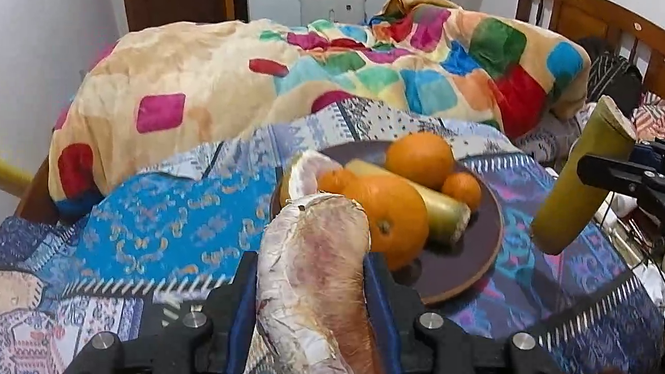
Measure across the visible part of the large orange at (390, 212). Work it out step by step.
Actual size ≈ 6.0 cm
Edge pixels: (371, 175), (414, 258)
Size in pixels = √((414 − 371)² + (258 − 175)²) = 93 px
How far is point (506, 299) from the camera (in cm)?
19.4
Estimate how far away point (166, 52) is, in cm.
60.9
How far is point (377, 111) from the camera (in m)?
0.47
